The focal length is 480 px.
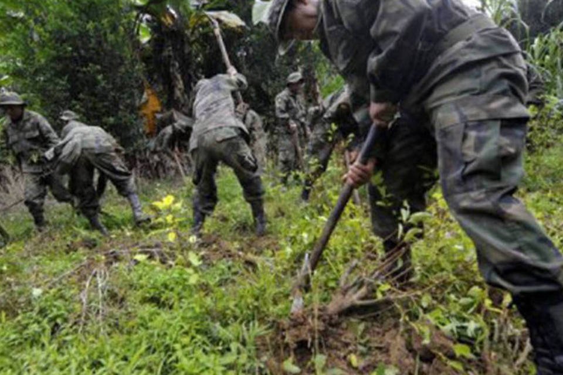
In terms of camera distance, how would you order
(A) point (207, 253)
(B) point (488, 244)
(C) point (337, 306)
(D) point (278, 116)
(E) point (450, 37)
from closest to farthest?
(B) point (488, 244), (E) point (450, 37), (C) point (337, 306), (A) point (207, 253), (D) point (278, 116)

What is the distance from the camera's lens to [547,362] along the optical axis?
5.40 feet

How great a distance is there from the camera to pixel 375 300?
2334 millimetres

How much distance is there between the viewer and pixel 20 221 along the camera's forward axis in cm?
803

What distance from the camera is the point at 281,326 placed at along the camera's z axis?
2.25 m

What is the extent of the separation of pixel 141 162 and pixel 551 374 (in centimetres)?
944

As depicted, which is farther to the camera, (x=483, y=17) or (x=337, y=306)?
(x=337, y=306)

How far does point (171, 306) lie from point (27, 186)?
197 inches

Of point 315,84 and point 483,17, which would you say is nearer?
point 483,17

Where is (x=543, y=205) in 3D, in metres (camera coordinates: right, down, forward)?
(2.16, 0.15, 3.91)

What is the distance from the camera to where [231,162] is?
4547 mm

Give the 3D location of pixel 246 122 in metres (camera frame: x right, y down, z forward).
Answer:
(-0.63, -1.17, 8.48)

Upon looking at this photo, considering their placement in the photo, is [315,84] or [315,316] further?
[315,84]

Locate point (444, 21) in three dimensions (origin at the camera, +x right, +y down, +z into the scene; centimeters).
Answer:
(67, -68, 196)

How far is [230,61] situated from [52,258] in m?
7.63

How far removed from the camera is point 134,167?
9.97 metres

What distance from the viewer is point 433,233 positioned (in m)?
2.83

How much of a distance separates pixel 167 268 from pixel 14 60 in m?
8.83

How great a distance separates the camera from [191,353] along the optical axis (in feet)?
7.52

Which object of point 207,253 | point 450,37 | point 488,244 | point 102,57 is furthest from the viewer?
point 102,57

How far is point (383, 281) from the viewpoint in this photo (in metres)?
2.40

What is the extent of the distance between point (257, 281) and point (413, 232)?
983 mm

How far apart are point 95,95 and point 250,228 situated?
20.6ft
